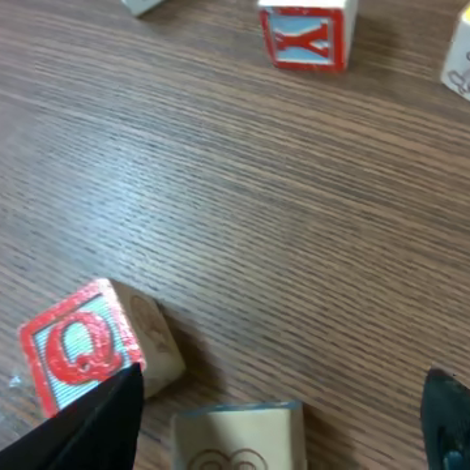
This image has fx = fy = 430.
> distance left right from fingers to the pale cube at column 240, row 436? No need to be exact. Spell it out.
One centimetre to the left.
